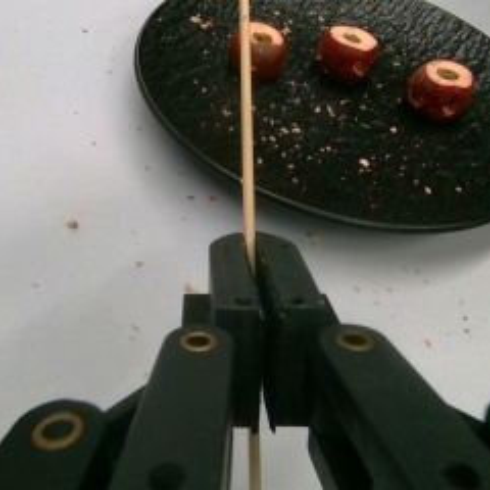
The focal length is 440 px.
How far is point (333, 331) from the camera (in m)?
0.067
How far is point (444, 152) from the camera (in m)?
0.209
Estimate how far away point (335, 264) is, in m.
0.177
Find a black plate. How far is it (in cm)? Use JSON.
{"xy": [378, 168], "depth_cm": 19.7}
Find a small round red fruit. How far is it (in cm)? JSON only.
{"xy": [442, 88], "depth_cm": 20.9}
